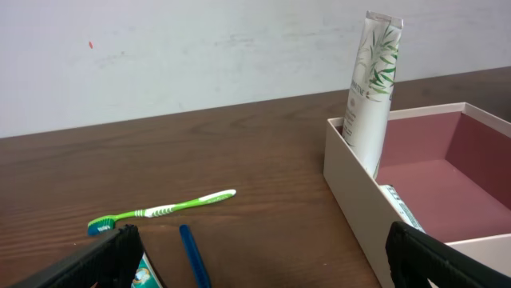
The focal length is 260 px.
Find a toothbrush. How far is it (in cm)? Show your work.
Pixel: (101, 224)
Opposite edges: (88, 228), (231, 189)
Apparent span = sqrt((231 - 88)^2 + (228 - 189)^2) = 148 px
Actual span: about 18.0 cm
Depth = focal length * actual span / apparent span = 260 * 18.0 / 148 = 31.6 cm
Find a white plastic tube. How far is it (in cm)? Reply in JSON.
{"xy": [368, 107], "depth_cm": 25.7}
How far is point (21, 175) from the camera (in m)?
0.43
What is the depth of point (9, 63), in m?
0.49
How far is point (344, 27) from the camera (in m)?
0.57
